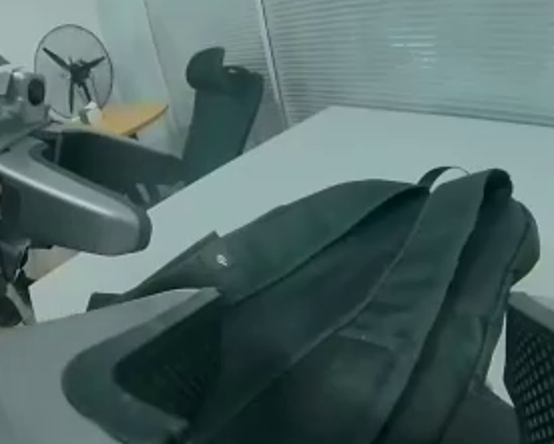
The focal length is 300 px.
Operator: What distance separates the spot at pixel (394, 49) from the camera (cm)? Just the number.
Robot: 73.3
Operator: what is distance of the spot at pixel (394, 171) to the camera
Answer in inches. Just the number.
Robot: 22.9
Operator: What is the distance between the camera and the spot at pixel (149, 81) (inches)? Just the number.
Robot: 79.2
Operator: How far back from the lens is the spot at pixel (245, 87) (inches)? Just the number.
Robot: 41.2
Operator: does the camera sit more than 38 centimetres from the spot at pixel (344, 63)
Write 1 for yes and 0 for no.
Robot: 1
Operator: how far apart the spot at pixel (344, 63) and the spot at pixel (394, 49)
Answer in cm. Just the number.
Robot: 19.4
